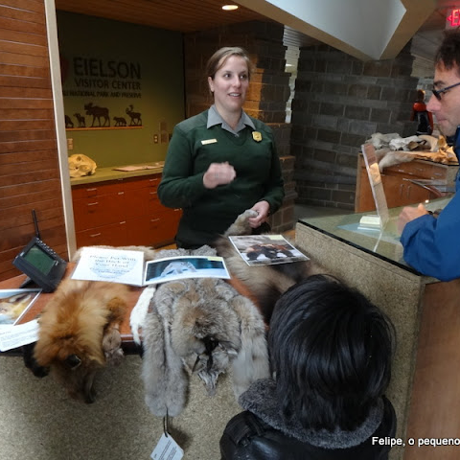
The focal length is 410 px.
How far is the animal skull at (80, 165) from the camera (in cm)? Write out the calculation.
Edges: (68, 165), (96, 165)
Real size: about 28.8 cm
Size in the image = 96 - 68 = 28 px
Distance from the camera = focal length * real size / size in the image = 410 * 28.8 / 28 = 421.7 cm
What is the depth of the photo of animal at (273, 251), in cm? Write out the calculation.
Edges: (246, 252), (294, 256)
Real size: about 17.4 cm
Size in the image = sqrt((294 - 246)^2 + (256 - 252)^2) = 48 px
Distance from the camera = focal length * real size / size in the image = 410 * 17.4 / 48 = 148.6 cm
